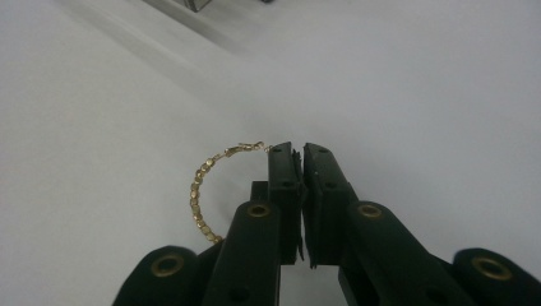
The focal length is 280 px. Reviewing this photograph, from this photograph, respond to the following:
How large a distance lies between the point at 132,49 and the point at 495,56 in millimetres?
248

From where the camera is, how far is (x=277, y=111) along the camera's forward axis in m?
0.166

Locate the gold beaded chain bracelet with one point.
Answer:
(195, 194)

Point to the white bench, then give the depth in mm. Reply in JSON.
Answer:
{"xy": [415, 96], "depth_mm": 173}

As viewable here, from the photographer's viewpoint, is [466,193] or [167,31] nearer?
[466,193]

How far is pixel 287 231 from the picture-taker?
7.7 cm

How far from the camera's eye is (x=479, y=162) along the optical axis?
6.06 inches

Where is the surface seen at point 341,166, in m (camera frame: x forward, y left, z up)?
(0.151, -0.039, -0.007)

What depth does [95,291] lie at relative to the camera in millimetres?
123

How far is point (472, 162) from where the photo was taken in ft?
0.504

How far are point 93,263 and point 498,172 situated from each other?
0.698 ft

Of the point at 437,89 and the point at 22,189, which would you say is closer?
the point at 22,189

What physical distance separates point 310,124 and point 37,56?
18.5 centimetres

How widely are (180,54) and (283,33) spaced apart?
73 mm

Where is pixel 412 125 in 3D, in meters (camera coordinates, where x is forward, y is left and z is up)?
(0.164, -0.085, 0.016)

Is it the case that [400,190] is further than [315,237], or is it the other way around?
[400,190]

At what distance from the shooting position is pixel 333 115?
0.544 feet

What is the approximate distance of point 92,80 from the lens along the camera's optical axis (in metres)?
0.174

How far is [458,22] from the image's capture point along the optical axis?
0.667ft
